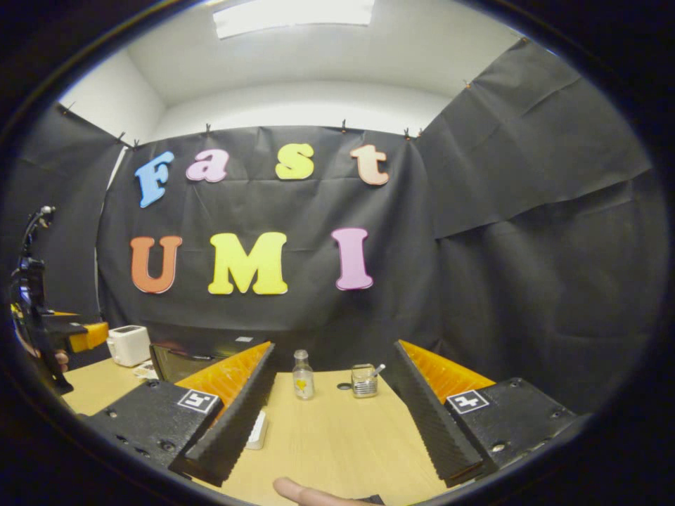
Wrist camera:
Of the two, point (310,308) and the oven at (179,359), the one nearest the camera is the oven at (179,359).
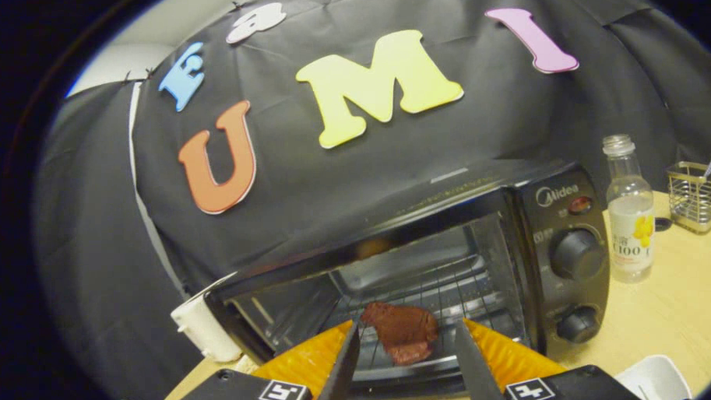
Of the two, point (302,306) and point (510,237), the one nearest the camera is point (510,237).
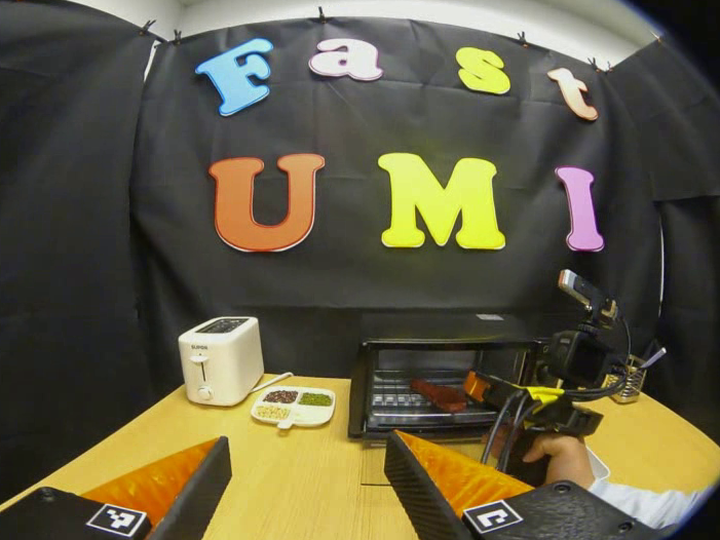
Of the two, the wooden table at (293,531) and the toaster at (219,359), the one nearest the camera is the wooden table.
